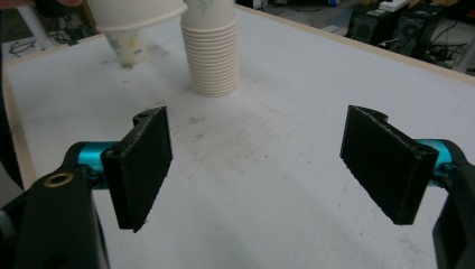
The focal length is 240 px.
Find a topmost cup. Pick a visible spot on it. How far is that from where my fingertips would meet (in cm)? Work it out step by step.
Where the fingertips would meet: at (256, 152), depth ≈ 11.2 cm
Topmost cup: at (119, 15), depth ≈ 16.4 cm
Forward = object depth - fingertip depth = 16.4 - 11.2 = 5.2 cm
Right of the fingertips ≈ -8.9 cm
Down from the fingertips ≈ -8.9 cm
Straight-line distance = √(forward² + right² + down²) = √(5.2² + (-8.9)² + (-8.9)²) = 13.6 cm
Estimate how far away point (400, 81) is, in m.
0.35
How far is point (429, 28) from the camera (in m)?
1.42
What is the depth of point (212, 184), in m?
0.24
